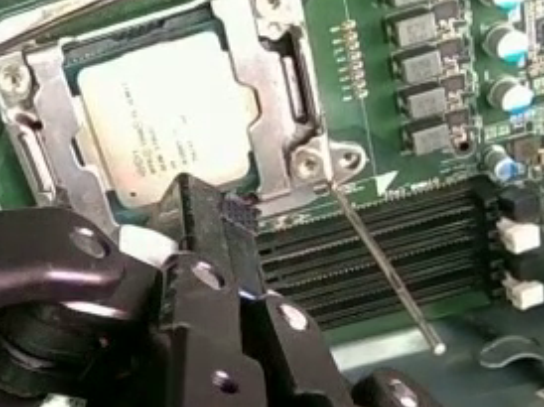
The depth of the surface at (539, 296) is 9.5 in.
Along the camera's viewing axis, the cpu cover at (282, 56) is 8.5 in out.
The camera depth at the thin locking lever at (388, 265) is 9.6 in.
The image puts the surface at (489, 374) at a depth of 9.6 in.
The surface at (326, 177) appears at a camera distance of 9.0 in.
Between the surface at (481, 380) and the surface at (32, 272), the distance is 7.0 in.
The actual distance between the cpu cover at (282, 56) and the thin locking lever at (388, 265) is close to 2.8 in.
As the crow flies, the surface at (489, 374) to the surface at (539, 296) is 1.1 in.
